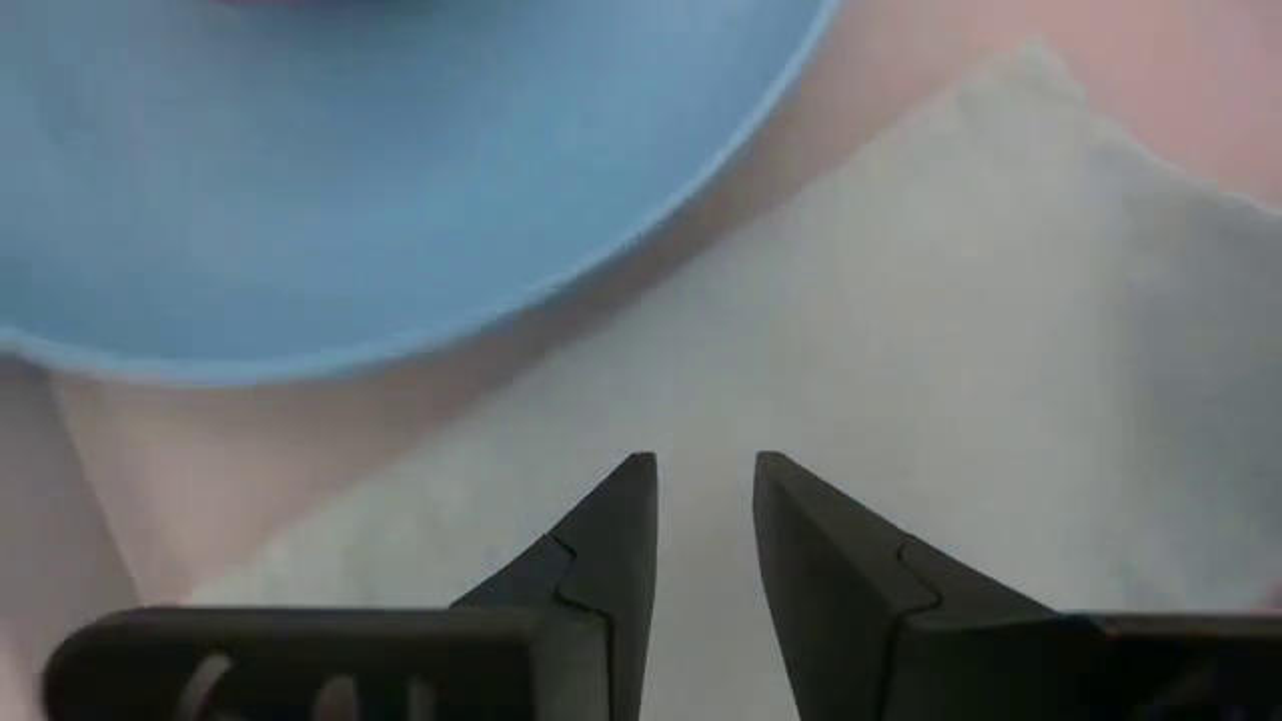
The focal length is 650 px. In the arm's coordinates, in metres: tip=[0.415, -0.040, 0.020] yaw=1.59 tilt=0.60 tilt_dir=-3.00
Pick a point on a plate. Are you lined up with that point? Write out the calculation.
Plate: at (401, 163)
Where the gripper would land if lowered straight down: (706, 484)
Error right in the image ≈ -0.072 m
Error up in the image ≈ 0.076 m
Image right, in the arm's axes = (cos(yaw), sin(yaw)) = (cos(1.59), sin(1.59)) = (-0.019, 1.000)
Image up, in the arm's axes = (-sin(yaw), cos(yaw)) = (-1.000, -0.019)
Move = error right × image right + error up × image up = -0.072 × (-0.019, 1.000) + 0.076 × (-1.000, -0.019) = (-0.075, -0.073) m
Target = tip + move = (0.415, -0.040) + (-0.075, -0.073) = (0.340, -0.113) m
Distance to move = √((-0.075)² + (-0.073)²) = 0.105 m
Lined up (within 0.02 m)? 0.105 ≥ 0.02, so no
